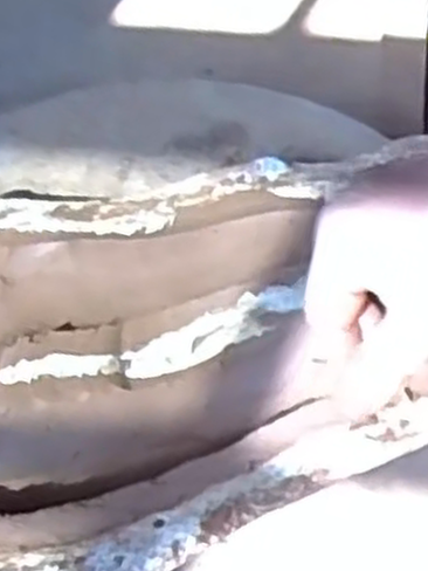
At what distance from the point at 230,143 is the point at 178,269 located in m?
0.134

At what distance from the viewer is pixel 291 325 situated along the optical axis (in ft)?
1.475

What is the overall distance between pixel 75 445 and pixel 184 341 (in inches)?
2.94

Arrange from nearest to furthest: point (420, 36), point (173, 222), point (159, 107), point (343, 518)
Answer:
point (343, 518)
point (173, 222)
point (159, 107)
point (420, 36)

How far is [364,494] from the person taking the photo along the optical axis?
0.451 metres

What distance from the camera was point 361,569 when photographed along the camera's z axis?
1.435 feet

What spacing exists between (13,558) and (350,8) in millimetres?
811

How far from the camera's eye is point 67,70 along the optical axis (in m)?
1.027

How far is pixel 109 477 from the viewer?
1.411 ft

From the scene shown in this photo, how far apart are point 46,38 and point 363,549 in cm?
76.0

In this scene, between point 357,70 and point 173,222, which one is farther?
point 357,70

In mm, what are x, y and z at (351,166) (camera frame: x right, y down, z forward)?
(74, -63, 503)

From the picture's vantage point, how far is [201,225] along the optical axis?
49.7 cm

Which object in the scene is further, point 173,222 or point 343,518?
point 173,222

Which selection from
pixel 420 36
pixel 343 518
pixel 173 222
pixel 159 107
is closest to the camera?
pixel 343 518

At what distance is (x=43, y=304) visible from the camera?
478 mm

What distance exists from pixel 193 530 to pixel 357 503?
103mm

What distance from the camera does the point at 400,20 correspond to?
3.263 ft

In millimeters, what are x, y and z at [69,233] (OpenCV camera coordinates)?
(-76, -27, 487)

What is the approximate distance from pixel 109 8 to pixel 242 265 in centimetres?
67.9

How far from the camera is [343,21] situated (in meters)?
1.023

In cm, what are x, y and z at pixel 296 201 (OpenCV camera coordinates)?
(4.4, -4.4, 49.9)
